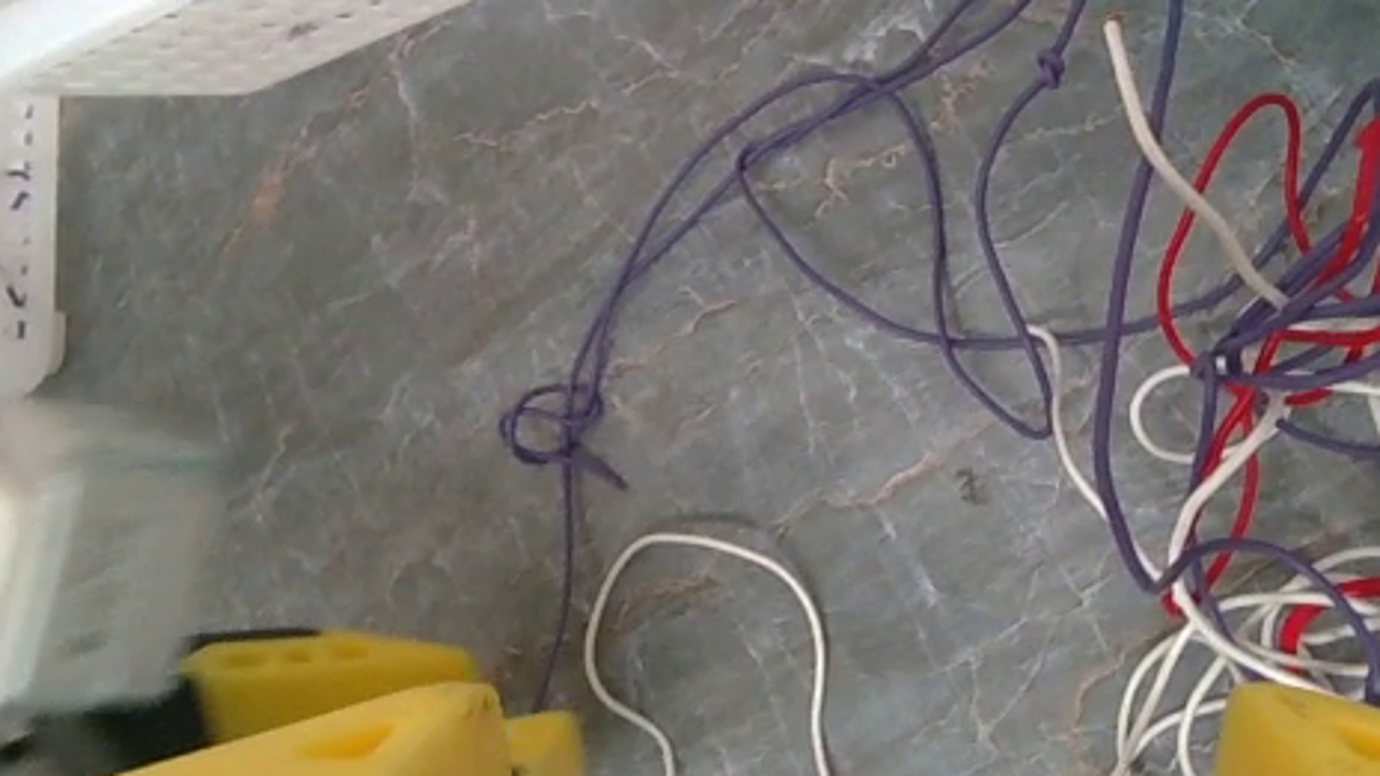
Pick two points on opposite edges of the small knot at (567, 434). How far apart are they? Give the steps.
Physical size ≈ 2.0 cm
Edges: (559, 466), (580, 385)
Size in pixels = √((580 − 559)² + (466 − 385)²) = 84 px
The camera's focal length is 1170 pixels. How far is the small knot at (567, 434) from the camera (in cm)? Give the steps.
Depth = focal length × physical size ÷ size in pixels = 1170 × 2.0 ÷ 84 = 27.9 cm
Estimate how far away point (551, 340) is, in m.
0.293
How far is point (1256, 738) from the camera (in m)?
0.084
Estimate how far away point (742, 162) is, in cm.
27.4
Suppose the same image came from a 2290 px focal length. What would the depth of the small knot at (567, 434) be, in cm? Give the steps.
Depth = focal length × physical size ÷ size in pixels = 2290 × 2.0 ÷ 84 = 54.5 cm
